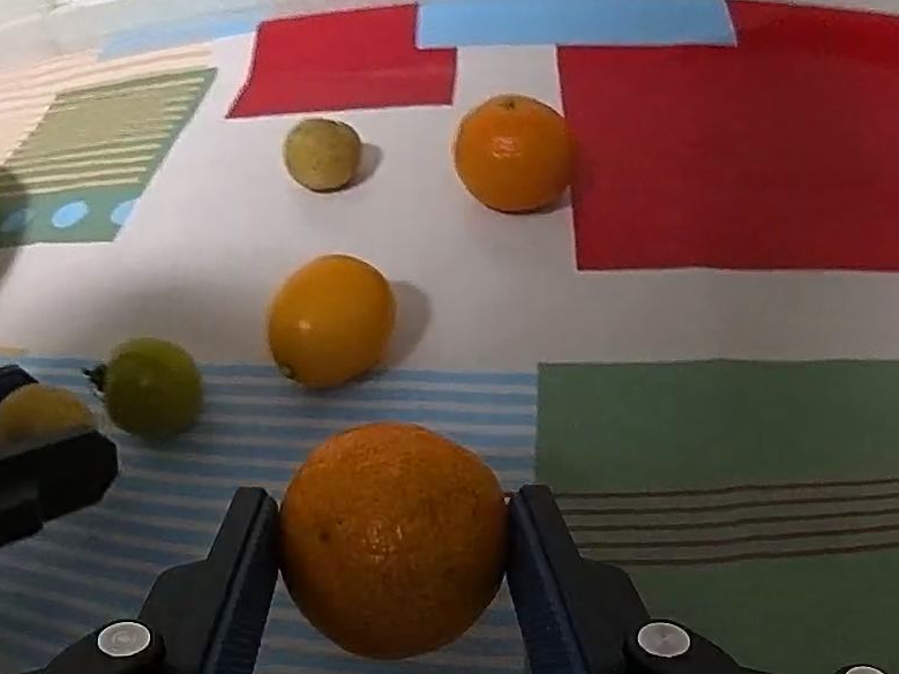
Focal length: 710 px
**Question:** Sweeping upward from the bottom border of the picture, would the smooth oval orange fruit @ column 332, row 313 be reached after the dull brownish-green fruit @ column 320, row 151?
**Answer:** No

**Question:** Viewed upside down, would the smooth oval orange fruit @ column 332, row 313 look higher in the photo than the dull brownish-green fruit @ column 320, row 151?
**Answer:** Yes

